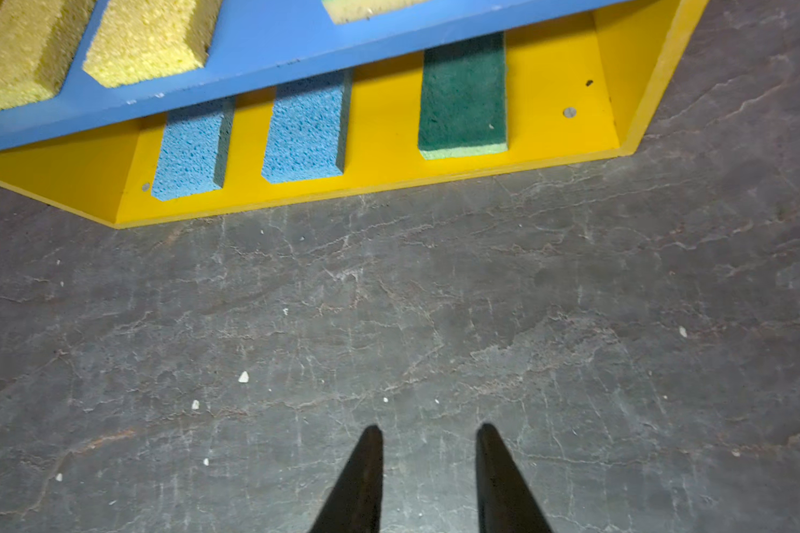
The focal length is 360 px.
Distance, please: fingertips to the green sponge at pixel [464, 68]. Answer: 0.277 m
Left or right: which way must the jaws travel to line up with the yellow sponge at pixel [22, 59]? Answer: Left
Is the yellow sponge at pixel [22, 59] still farther away than 0.15 m along the line the tool tip is pointing? True or false? Answer: True
Based on the wrist camera, what up or down move of the end effector aligns it with the yellow sponge at pixel [22, 59]? Answer: 0.080 m up
